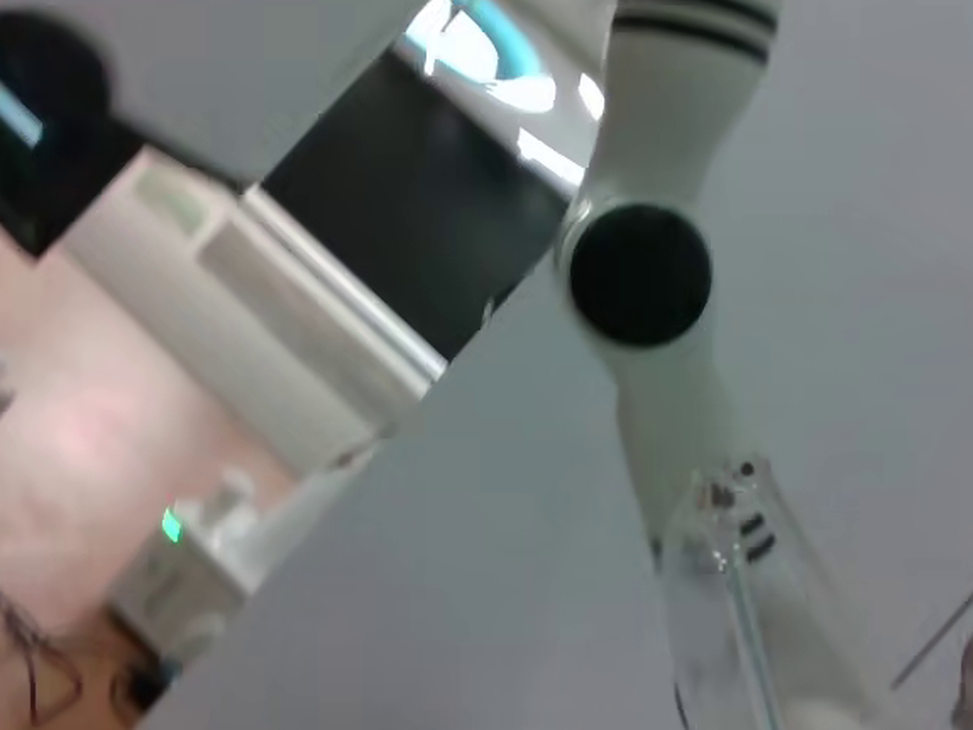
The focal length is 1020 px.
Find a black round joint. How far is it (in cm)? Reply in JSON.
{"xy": [637, 275], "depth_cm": 37.5}
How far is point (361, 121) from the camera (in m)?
5.27
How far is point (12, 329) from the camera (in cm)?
284.3
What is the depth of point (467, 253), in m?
5.06
